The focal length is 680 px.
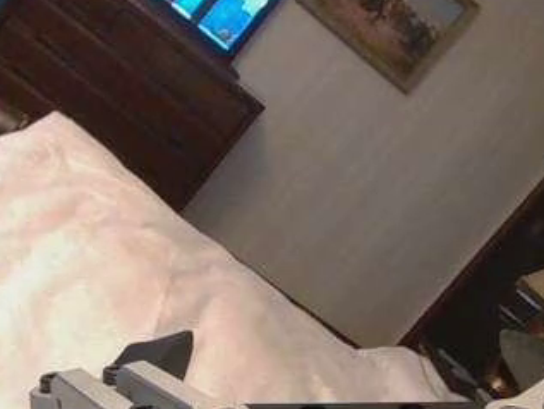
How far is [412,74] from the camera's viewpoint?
11.581ft

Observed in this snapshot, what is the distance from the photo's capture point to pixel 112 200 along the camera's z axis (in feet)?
4.665

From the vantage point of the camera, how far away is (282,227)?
3694mm

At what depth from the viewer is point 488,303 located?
3.550m

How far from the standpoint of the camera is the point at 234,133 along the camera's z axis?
10.035 ft

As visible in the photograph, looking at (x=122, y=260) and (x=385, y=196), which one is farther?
(x=385, y=196)

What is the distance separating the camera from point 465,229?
3.780 meters

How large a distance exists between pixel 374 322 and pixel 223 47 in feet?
5.756

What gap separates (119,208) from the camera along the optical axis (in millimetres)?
1405

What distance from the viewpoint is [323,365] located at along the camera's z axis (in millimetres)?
1500

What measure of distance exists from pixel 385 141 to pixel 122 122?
4.611 ft

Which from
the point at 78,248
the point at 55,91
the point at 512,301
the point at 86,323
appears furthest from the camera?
the point at 512,301

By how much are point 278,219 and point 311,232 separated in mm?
198

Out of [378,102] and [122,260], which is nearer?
[122,260]

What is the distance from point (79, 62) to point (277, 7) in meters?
1.039

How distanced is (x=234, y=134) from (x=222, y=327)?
1887 mm

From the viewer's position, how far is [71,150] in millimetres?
1532

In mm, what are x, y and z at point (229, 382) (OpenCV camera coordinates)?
(-66, 285, 1095)

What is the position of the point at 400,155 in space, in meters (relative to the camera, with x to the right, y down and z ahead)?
(0.707, -0.267, 3.642)

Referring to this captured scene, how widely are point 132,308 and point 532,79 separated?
313.0 cm

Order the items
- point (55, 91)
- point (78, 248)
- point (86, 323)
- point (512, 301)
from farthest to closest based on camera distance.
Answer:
point (512, 301)
point (55, 91)
point (78, 248)
point (86, 323)

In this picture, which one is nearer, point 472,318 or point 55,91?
point 55,91

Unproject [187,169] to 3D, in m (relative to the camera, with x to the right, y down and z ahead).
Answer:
(-0.373, -0.161, 3.089)
